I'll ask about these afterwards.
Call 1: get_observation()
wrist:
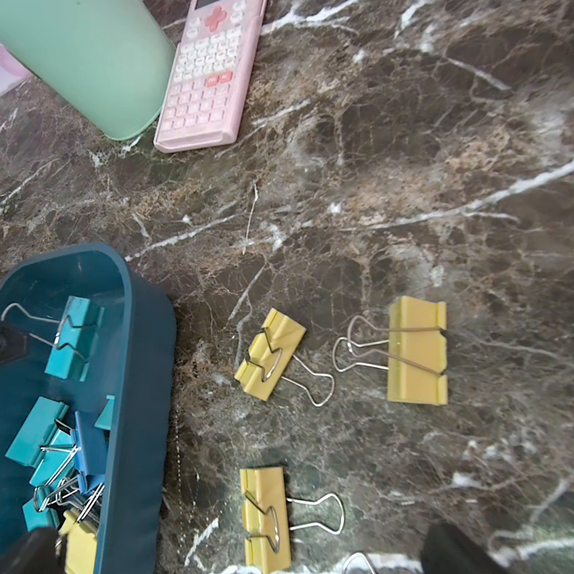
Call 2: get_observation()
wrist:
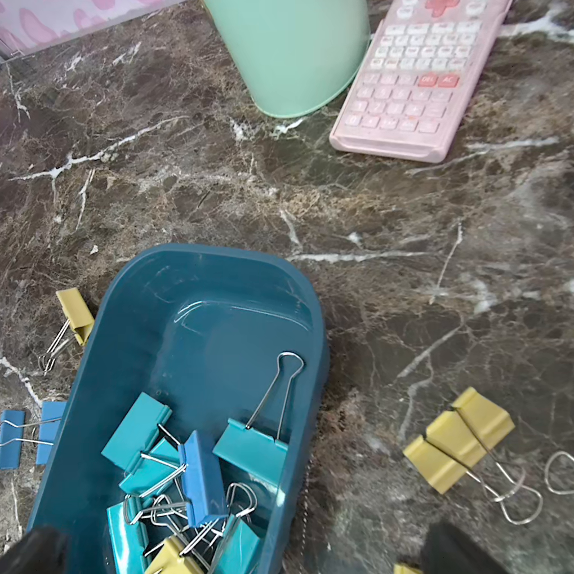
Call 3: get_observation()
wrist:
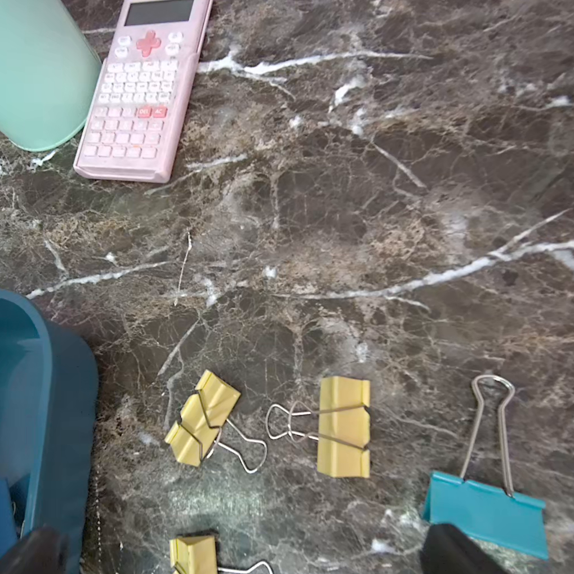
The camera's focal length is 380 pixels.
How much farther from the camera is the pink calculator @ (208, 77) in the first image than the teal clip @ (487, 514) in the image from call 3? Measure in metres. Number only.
0.123

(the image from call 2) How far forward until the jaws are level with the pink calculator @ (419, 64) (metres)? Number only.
0.245

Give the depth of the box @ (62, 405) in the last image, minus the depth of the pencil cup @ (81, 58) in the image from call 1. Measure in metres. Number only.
-0.087

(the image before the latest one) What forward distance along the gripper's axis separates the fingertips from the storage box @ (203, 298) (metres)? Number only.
0.221

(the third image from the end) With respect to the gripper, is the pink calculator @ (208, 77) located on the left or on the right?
left

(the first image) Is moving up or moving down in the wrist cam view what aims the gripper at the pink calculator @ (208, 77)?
up

